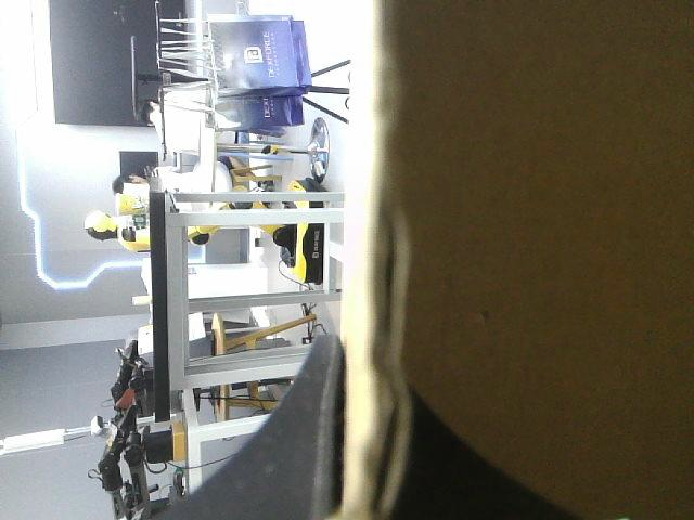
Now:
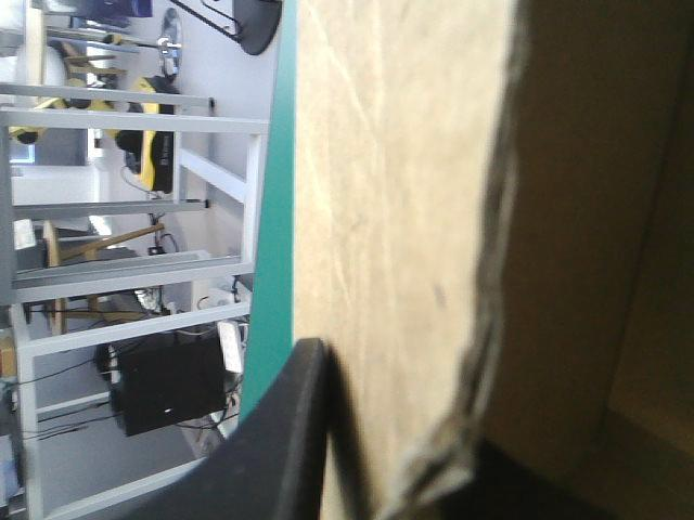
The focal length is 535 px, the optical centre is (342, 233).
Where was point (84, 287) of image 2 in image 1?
[245, 374]
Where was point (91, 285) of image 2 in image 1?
[251, 372]
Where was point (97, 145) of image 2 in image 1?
[257, 244]
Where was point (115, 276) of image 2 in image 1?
[272, 364]
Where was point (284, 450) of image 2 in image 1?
on the gripper
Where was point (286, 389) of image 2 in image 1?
on the gripper
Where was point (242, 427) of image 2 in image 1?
on the gripper
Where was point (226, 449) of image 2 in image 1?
on the gripper
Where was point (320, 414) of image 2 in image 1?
on the gripper
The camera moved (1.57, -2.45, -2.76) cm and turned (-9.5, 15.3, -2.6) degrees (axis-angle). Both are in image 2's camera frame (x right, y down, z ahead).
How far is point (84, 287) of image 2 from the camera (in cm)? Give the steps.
Match in image 1: (245, 374)
Lens distortion: small
Corrected for the turn = (245, 374) rotated by (9.5, -15.3, 2.6) degrees = (86, 282)
Disparity in y = 282 - 287 = -5 px, too small to triangulate
Depth ≈ 221.1 cm
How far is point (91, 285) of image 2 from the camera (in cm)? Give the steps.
Match in image 1: (251, 372)
Lens distortion: small
Corrected for the turn = (251, 372) rotated by (9.5, -15.3, 2.6) degrees = (93, 280)
Disparity in y = 280 - 285 = -5 px, too small to triangulate
Depth ≈ 223.0 cm
